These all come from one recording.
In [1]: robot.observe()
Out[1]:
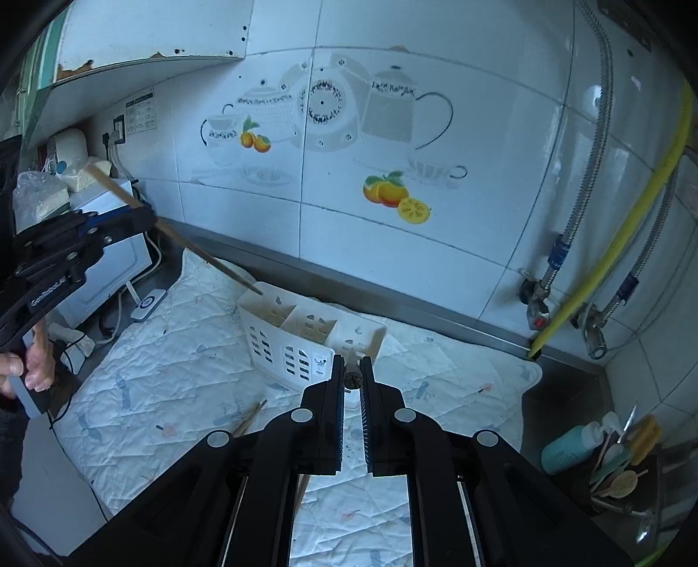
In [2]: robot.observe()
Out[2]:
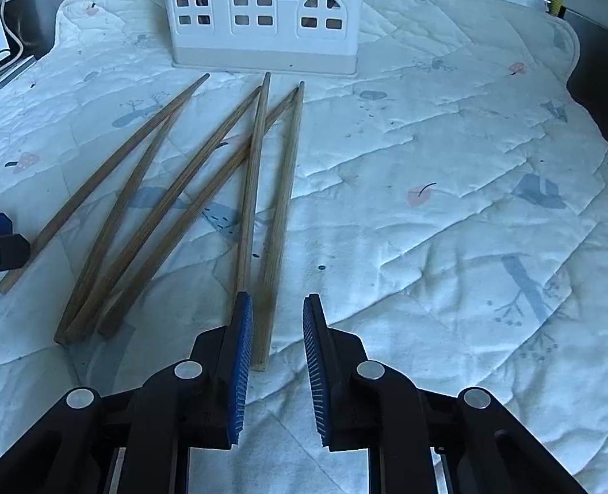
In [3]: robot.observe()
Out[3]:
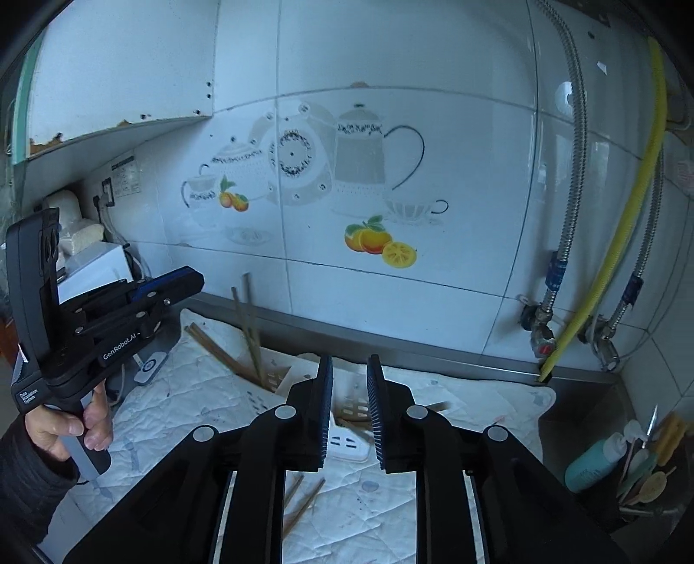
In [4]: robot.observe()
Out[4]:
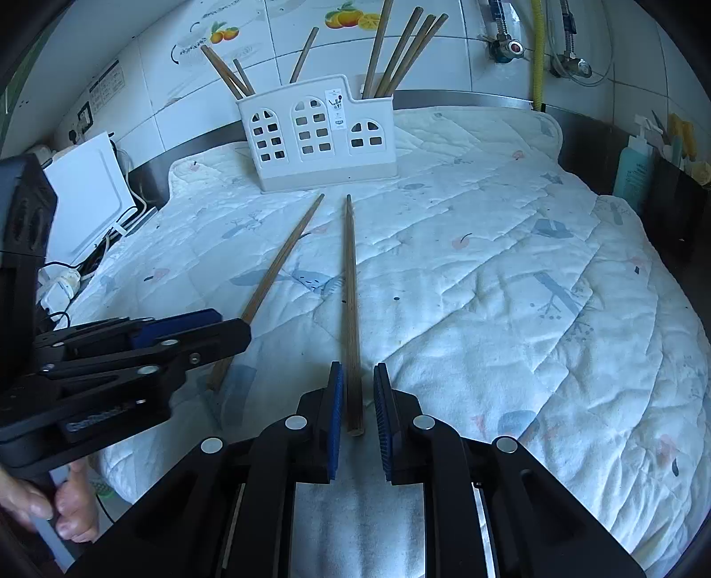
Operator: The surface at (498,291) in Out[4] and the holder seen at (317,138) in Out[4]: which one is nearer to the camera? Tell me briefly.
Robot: The surface at (498,291) in Out[4] is nearer the lens.
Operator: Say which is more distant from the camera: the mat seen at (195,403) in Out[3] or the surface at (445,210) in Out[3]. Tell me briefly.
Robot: That would be the mat seen at (195,403) in Out[3].
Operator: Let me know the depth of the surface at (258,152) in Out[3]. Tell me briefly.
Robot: Looks like 0.336 m.
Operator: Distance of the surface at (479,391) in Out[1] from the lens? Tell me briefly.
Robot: Depth: 0.431 m.
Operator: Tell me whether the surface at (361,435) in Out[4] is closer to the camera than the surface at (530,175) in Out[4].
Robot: Yes
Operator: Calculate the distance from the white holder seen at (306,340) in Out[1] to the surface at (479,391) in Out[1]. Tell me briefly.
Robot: Best guess: 0.339 m.
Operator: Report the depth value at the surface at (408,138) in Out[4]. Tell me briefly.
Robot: It's roughly 0.390 m from the lens.
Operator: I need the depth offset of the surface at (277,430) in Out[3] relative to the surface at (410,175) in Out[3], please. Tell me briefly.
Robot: -0.224 m.
